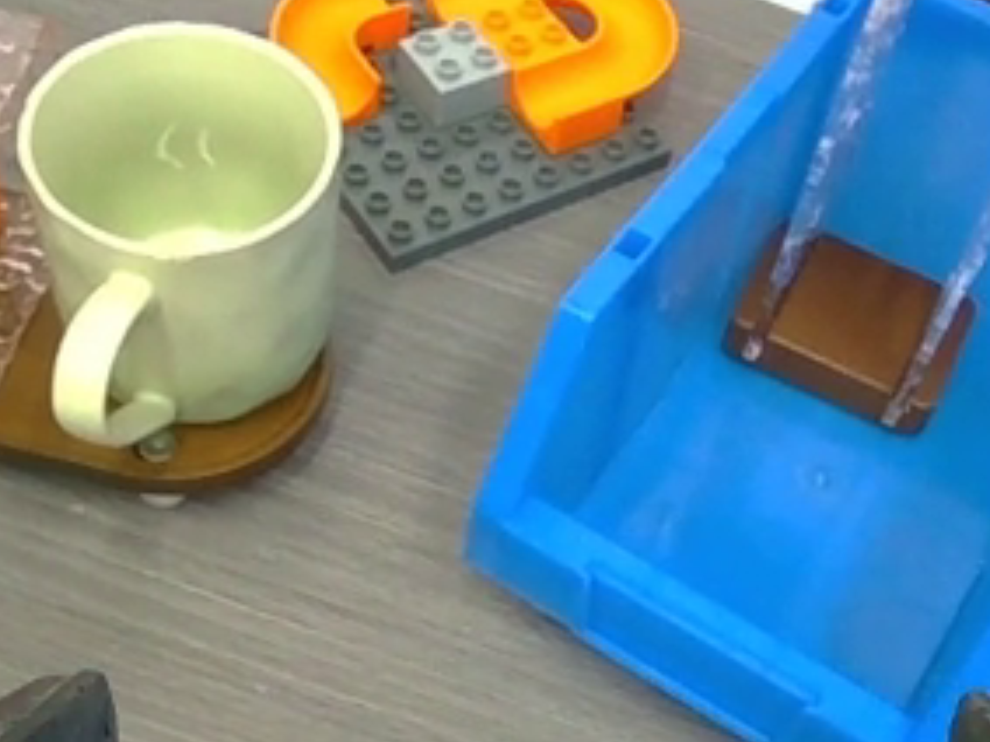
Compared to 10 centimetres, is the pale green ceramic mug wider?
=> no
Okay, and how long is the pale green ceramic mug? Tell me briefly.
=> Best guess, 12 centimetres.
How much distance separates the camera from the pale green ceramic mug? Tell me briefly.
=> Close to 46 centimetres.
